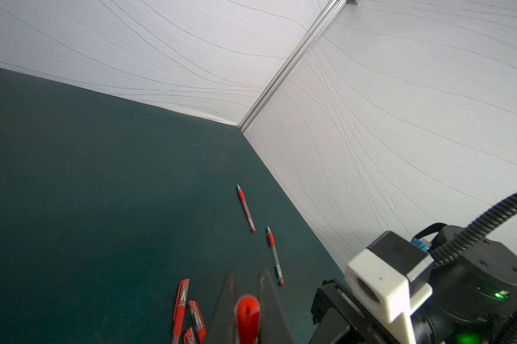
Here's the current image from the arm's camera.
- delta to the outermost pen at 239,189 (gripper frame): Left 0.4 inches; down 7.7 inches; forward 15.7 inches.
